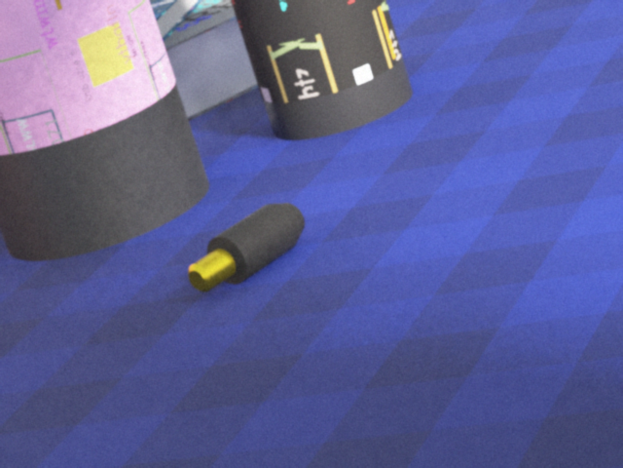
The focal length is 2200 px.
the spot at pixel x=189, y=97 observed depth = 0.891 metres
deeper of the spot at pixel x=516, y=219 and the spot at pixel x=139, y=93 = the spot at pixel x=139, y=93
nearer item, the spot at pixel x=28, y=101 vs the spot at pixel x=220, y=407 = the spot at pixel x=220, y=407
the plug at x=248, y=246 depth estimate = 0.670 metres
the spot at pixel x=567, y=156 camera depth = 0.696 metres
the spot at pixel x=53, y=255 observed depth = 0.760 metres
